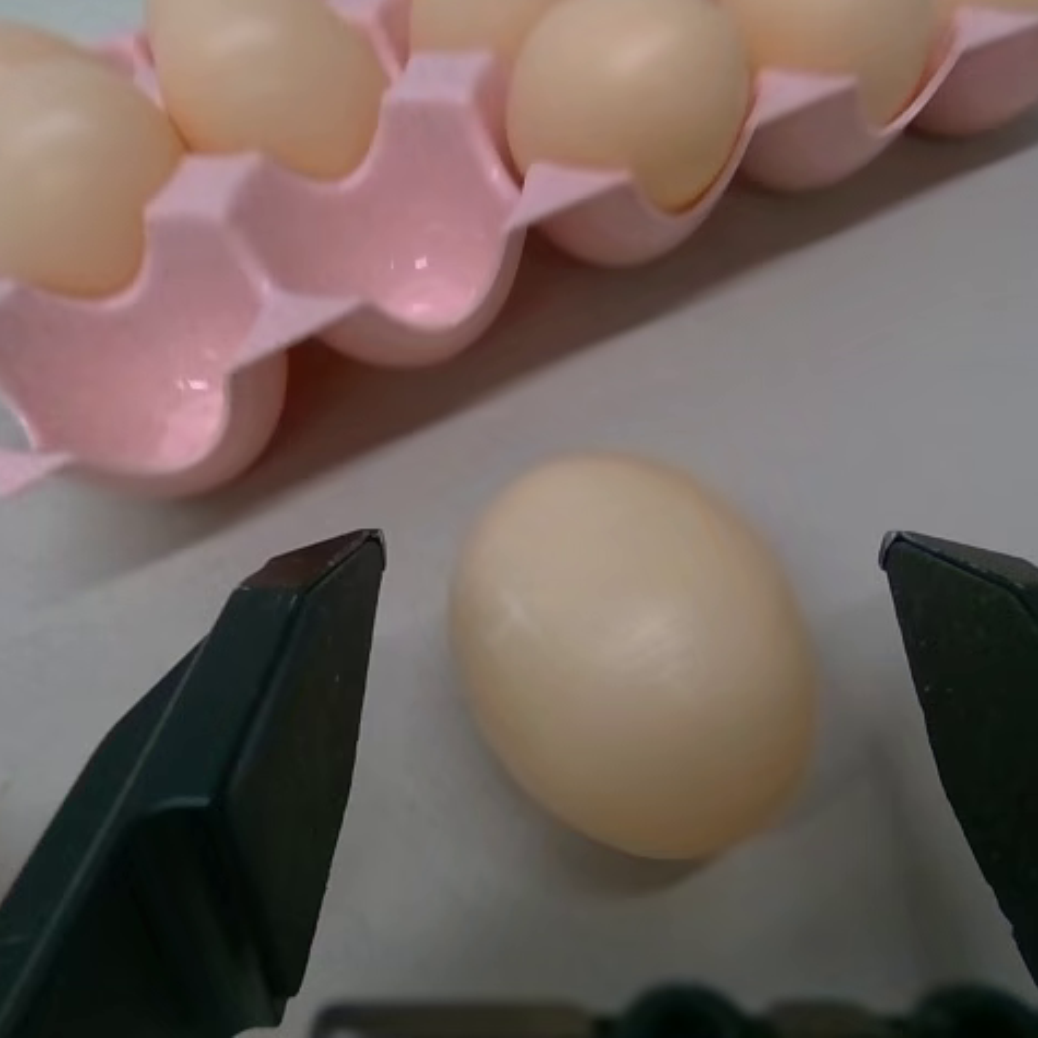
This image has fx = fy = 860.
Need depth of the egg from the camera. Give it in inches. No need to be exact.

3 inches.

Does the width of the egg exceed 0.8 inches? Return a boolean.

True

